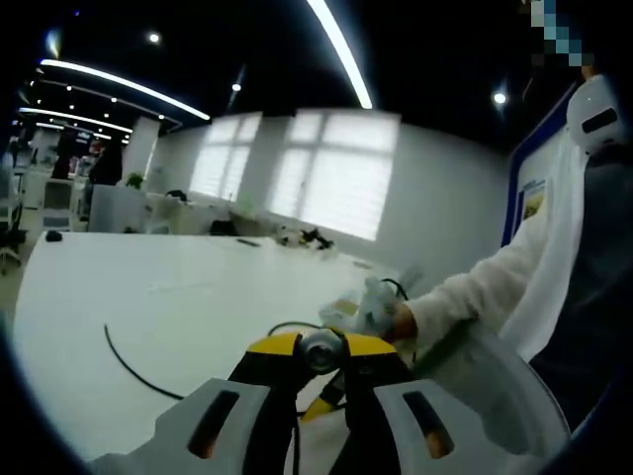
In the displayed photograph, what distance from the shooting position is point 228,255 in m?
1.01

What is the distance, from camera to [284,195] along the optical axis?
2.75 metres

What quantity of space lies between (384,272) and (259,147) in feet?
8.27

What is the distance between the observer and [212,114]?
3.28 meters

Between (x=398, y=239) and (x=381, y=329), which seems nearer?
(x=381, y=329)

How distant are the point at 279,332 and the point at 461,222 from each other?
234.7cm

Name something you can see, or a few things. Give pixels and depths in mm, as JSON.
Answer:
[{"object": "gland", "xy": [321, 345], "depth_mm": 91}]

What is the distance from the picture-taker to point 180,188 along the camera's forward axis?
11.582 ft

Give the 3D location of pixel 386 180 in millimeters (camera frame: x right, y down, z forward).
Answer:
(785, -700, 2312)

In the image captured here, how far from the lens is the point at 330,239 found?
256.4cm

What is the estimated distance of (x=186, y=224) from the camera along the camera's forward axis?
2.53 meters

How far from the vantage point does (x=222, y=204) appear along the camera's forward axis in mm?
3119

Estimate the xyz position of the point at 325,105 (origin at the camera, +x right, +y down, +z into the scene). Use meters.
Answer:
(0.090, -1.906, 2.530)

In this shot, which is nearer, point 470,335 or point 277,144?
point 470,335

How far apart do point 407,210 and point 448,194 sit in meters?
0.54

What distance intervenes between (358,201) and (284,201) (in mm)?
990

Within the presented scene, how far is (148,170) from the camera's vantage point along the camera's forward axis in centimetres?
411.2

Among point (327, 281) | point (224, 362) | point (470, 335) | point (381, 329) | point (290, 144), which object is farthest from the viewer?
point (290, 144)
